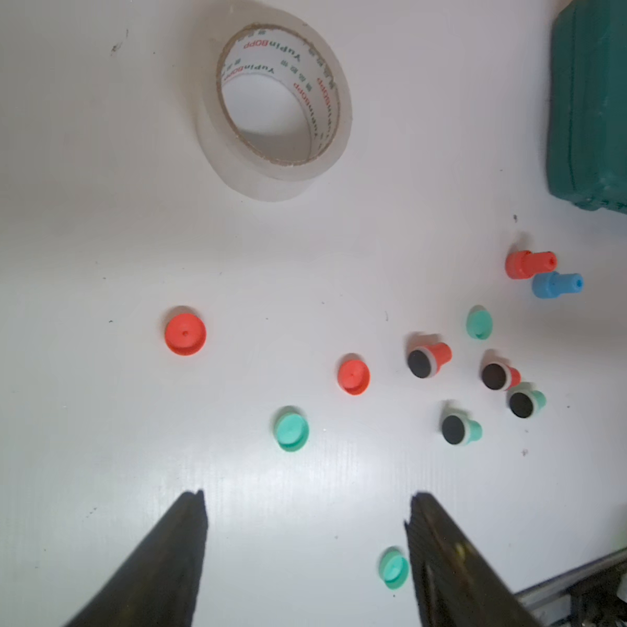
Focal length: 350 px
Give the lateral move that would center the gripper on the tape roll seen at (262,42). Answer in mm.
29mm left
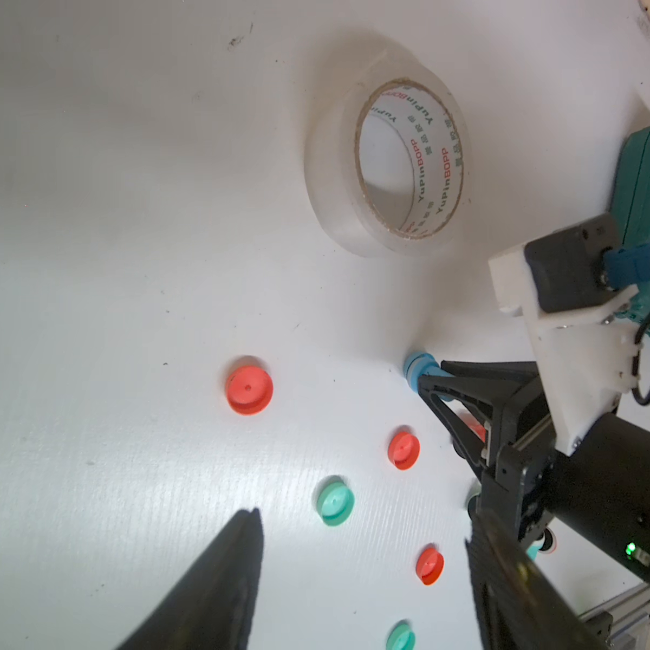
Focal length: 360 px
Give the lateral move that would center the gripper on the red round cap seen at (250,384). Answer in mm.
68mm left
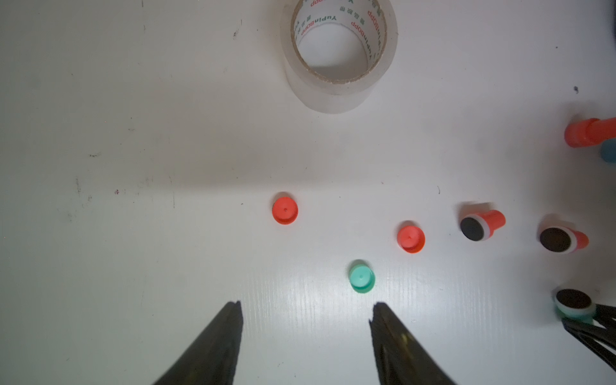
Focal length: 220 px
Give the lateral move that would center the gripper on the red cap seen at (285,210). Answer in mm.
22mm left
